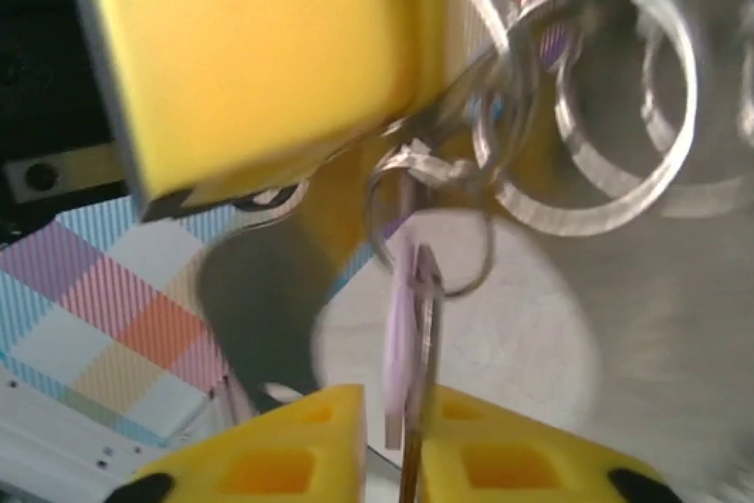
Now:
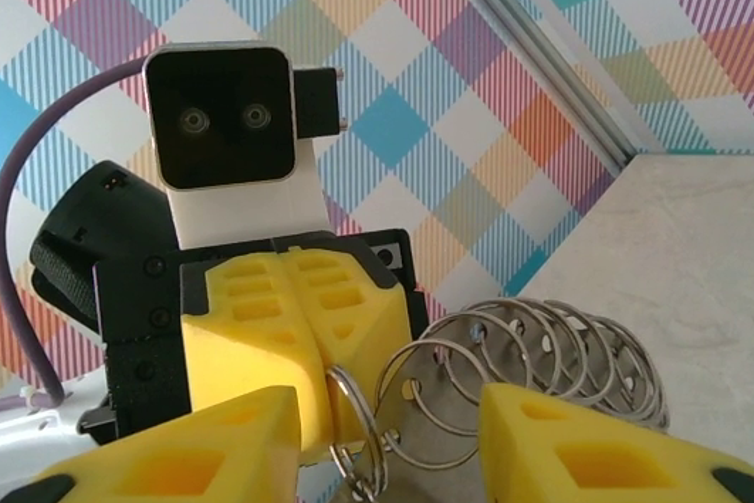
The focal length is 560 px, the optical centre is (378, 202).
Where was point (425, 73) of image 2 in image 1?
out of view
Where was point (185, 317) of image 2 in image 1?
moved
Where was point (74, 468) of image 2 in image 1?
on the gripper
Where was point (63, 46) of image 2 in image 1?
out of view
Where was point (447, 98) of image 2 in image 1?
out of view
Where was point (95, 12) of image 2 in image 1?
out of view
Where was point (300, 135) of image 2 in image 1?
moved
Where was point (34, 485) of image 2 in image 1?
on the gripper
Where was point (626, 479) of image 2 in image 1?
on the gripper
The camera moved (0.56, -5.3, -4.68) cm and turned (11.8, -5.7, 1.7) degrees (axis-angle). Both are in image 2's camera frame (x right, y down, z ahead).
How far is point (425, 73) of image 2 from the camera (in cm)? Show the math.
Same point in image 1: out of view, so can't triangulate
Depth by eye ≈ 81.0 cm
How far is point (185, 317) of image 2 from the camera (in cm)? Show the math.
Same point in image 1: it moved, so can't triangulate
Depth by eye ≈ 11.6 cm
